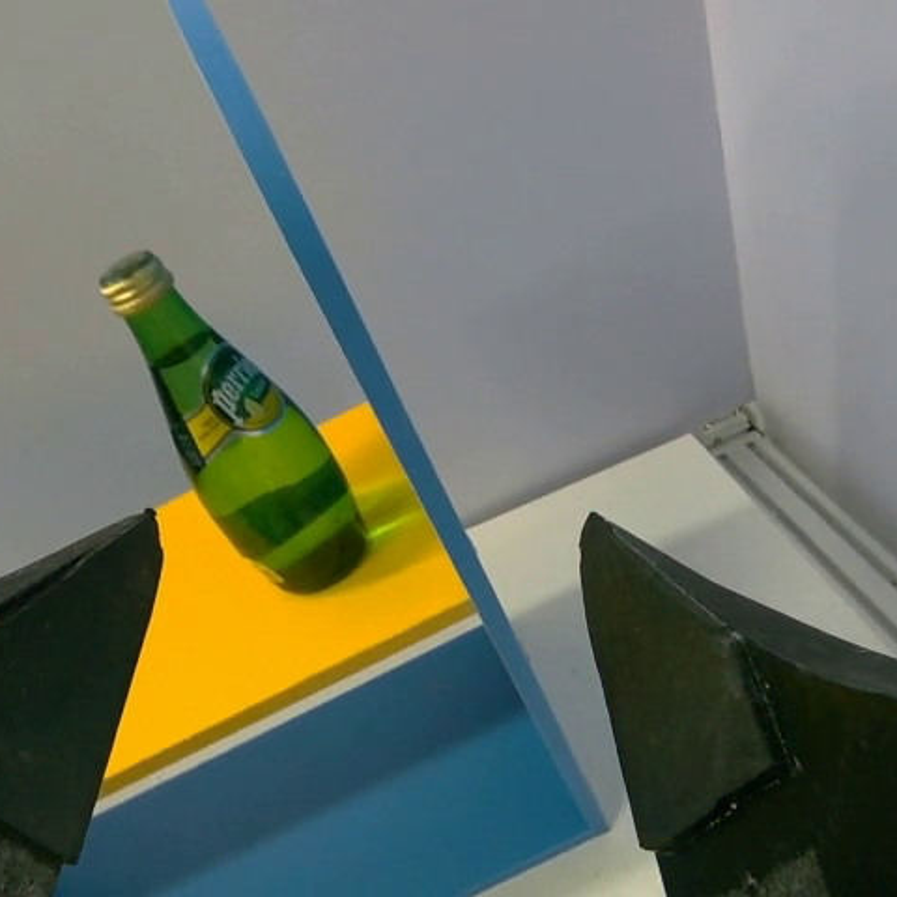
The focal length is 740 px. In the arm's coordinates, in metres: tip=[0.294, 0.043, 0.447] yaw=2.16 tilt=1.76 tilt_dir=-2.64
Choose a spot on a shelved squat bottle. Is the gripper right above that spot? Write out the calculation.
Shelved squat bottle: at (268, 477)
Spot straight below the gripper: below the image
Gap right in the image ≈ -0.097 m
Gap up in the image ≈ 0.154 m
Image right, in the arm's axes = (cos(yaw), sin(yaw)) = (cos(2.16), sin(2.16)) = (-0.556, 0.831)
Image up, in the arm's axes = (-sin(yaw), cos(yaw)) = (-0.831, -0.556)
Move = gap right × image right + gap up × image up = -0.097 × (-0.556, 0.831) + 0.154 × (-0.831, -0.556) = (-0.074, -0.166) m
Target = tip + move = (0.294, 0.043) + (-0.074, -0.166) = (0.220, -0.123) m
Distance to move = √((-0.074)² + (-0.166)²) = 0.182 m
Lined up (within 0.02 m)? 0.182 ≥ 0.02, so no
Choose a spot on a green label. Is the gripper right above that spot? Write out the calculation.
Green label: at (242, 397)
Spot straight below the gripper: below the image
Gap right in the image ≈ -0.091 m
Gap up in the image ≈ 0.164 m
Image right, in the arm's axes = (cos(yaw), sin(yaw)) = (cos(2.16), sin(2.16)) = (-0.556, 0.831)
Image up, in the arm's axes = (-sin(yaw), cos(yaw)) = (-0.831, -0.556)
Move = gap right × image right + gap up × image up = -0.091 × (-0.556, 0.831) + 0.164 × (-0.831, -0.556) = (-0.086, -0.167) m
Target = tip + move = (0.294, 0.043) + (-0.086, -0.167) = (0.208, -0.124) m
Distance to move = √((-0.086)² + (-0.167)²) = 0.188 m
Lined up (within 0.02 m)? 0.188 ≥ 0.02, so no
